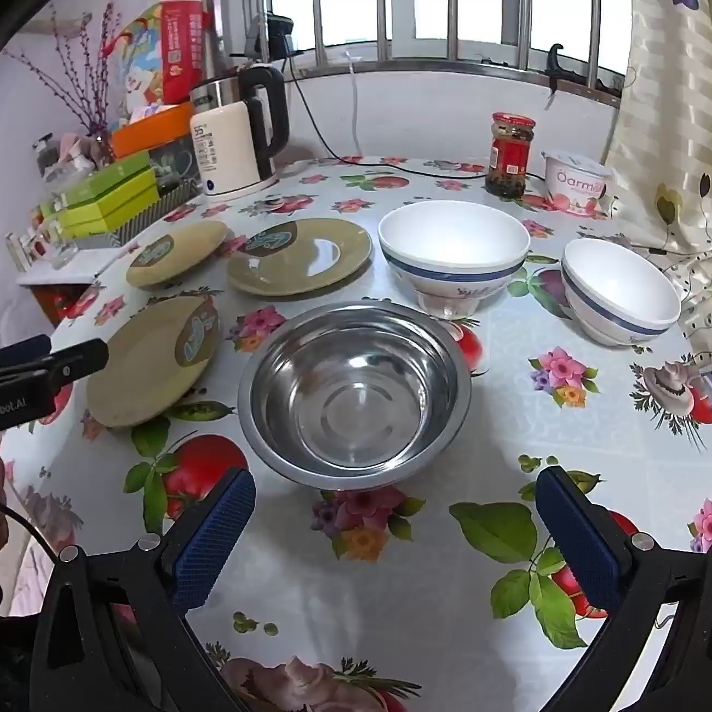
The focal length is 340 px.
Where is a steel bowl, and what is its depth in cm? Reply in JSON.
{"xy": [355, 395], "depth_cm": 22.0}
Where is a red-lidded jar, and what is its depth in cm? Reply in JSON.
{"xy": [510, 156], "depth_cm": 40.3}
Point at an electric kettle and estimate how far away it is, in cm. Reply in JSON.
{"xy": [237, 143], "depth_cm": 42.5}
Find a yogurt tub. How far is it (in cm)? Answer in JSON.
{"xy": [577, 181], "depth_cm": 38.7}
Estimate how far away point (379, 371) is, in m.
0.229
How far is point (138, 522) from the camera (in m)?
0.159
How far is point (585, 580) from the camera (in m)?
0.063
